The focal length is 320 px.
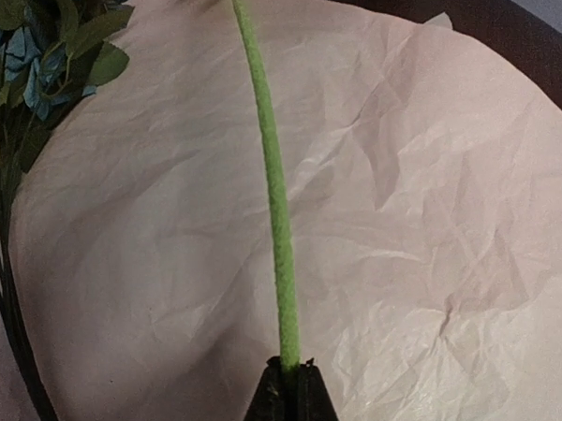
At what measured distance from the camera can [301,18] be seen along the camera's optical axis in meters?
0.233

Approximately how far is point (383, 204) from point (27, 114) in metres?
0.224

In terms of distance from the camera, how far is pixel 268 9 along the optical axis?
24.3 cm

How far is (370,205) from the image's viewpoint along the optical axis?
154 mm

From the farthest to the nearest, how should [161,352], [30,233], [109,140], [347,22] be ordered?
[347,22], [109,140], [30,233], [161,352]

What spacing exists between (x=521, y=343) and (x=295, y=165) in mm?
152

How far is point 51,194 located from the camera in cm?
15.2

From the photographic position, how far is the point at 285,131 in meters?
0.176

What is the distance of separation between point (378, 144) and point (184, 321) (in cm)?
13.7

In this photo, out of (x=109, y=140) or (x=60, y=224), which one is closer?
(x=60, y=224)

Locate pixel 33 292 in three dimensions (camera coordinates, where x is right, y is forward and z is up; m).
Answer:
(-0.129, 0.125, -0.041)

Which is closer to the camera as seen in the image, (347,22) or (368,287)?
(368,287)

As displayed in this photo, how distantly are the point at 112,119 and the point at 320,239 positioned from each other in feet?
0.498

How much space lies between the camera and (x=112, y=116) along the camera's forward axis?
18.1cm

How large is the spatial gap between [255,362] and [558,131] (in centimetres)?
26.5

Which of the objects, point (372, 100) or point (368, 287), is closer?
point (368, 287)

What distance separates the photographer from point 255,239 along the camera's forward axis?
0.473 feet

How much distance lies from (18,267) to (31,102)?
0.103 meters

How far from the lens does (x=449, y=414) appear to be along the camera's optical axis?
10.5 centimetres

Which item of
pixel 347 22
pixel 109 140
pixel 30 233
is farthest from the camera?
pixel 347 22

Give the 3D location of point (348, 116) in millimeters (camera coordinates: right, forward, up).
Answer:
(41, 182, 57)

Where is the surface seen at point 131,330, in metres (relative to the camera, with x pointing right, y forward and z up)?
(-0.067, 0.122, -0.053)

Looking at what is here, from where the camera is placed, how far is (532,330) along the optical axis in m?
0.117
